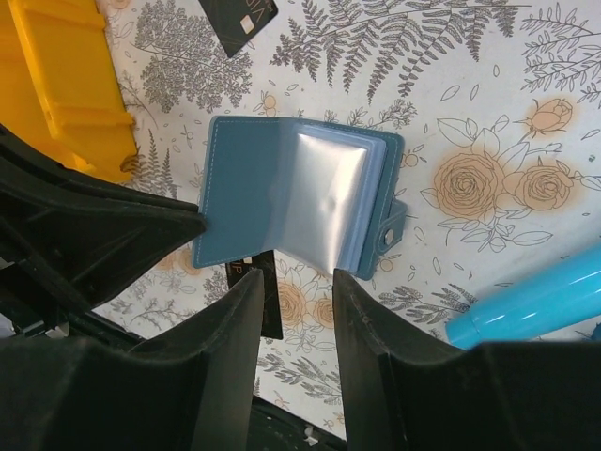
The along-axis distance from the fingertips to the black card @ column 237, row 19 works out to 21.9 cm.
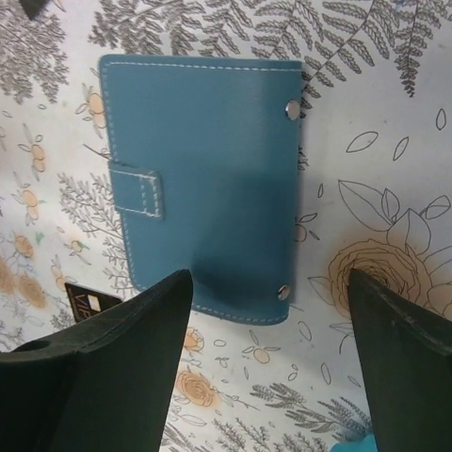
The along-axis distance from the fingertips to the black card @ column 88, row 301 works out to 3.9 cm.
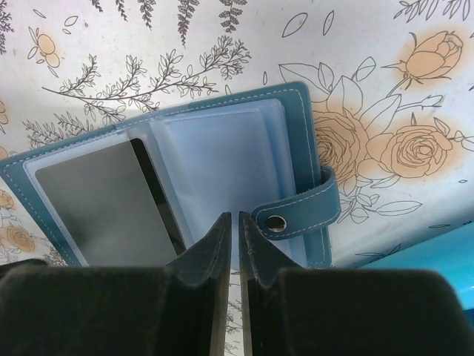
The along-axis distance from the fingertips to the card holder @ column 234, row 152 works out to 2.1 cm.
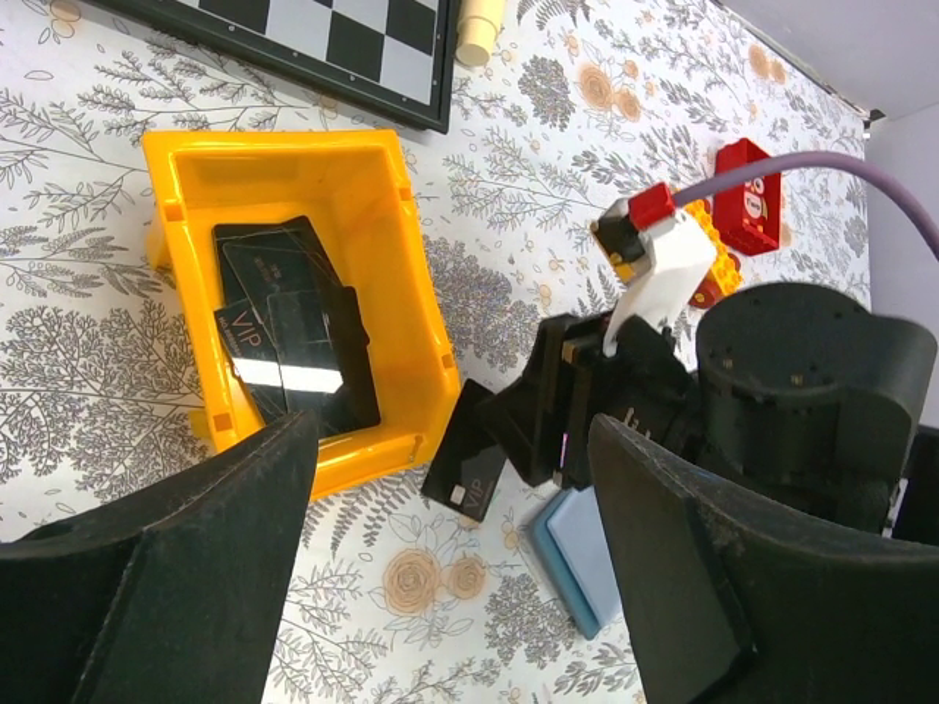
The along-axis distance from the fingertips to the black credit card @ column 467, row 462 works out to 11.2 cm.
